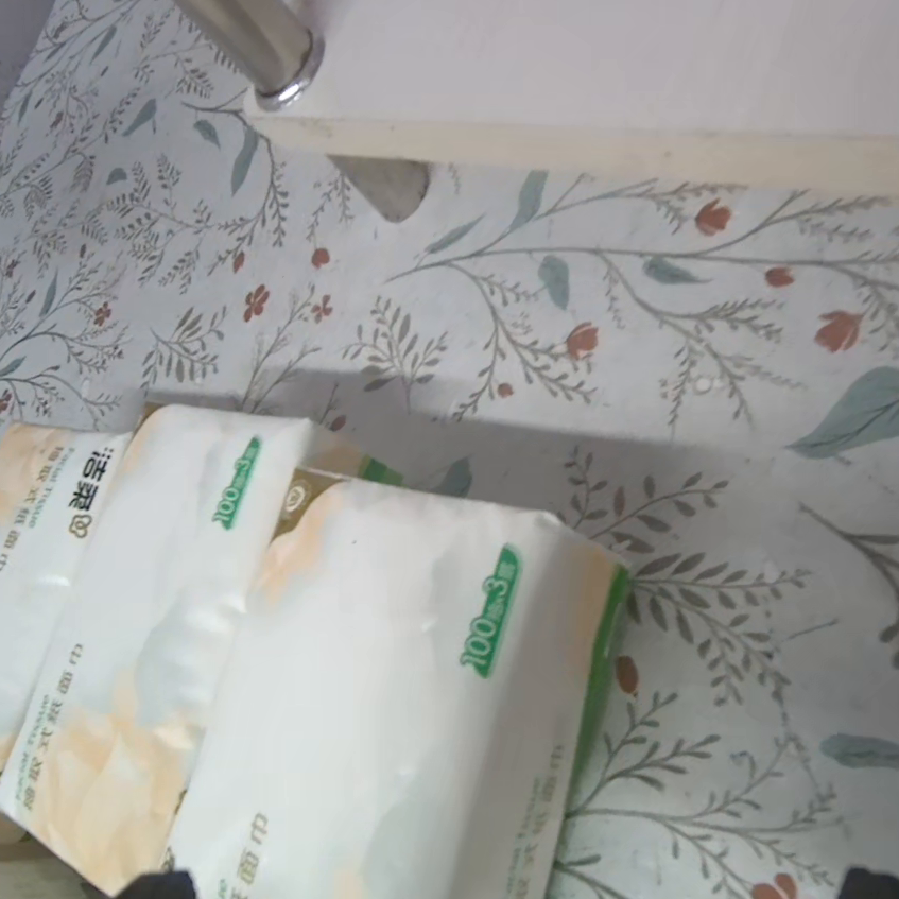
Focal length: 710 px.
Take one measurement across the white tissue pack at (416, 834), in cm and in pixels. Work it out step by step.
Actual span ≈ 9.5 cm
Endpoints: (192, 772), (548, 871)
Span in the image = √((548 − 192)² + (871 − 772)²) = 370 px
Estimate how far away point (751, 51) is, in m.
0.157
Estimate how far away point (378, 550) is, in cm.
18.1
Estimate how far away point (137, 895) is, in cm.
8.4
